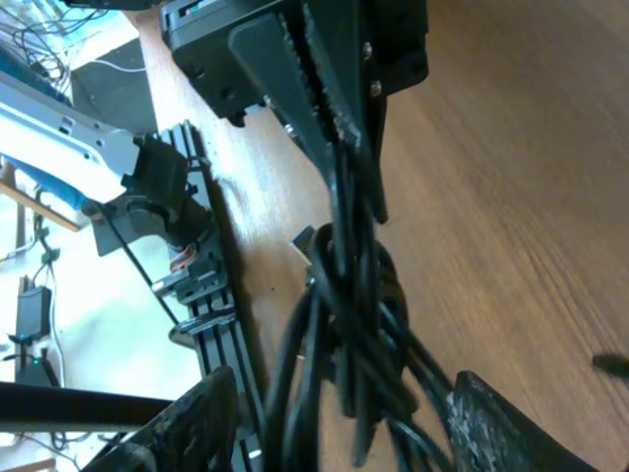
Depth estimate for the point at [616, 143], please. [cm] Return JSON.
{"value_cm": 48.0}
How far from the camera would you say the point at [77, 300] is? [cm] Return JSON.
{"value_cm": 165.9}
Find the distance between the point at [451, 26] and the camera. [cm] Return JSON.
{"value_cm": 62.9}
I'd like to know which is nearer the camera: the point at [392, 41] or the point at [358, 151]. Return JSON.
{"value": "point at [358, 151]"}
